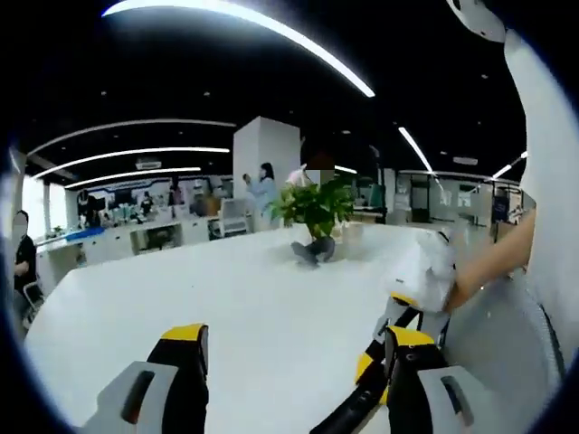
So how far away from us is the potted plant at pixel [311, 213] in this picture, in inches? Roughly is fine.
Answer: 29
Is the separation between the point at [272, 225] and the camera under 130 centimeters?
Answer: No
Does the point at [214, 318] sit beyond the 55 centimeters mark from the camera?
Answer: No
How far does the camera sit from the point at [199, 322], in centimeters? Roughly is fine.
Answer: 33
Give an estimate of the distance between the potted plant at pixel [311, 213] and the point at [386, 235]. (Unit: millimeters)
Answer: 675
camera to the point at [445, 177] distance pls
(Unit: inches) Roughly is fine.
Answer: 149
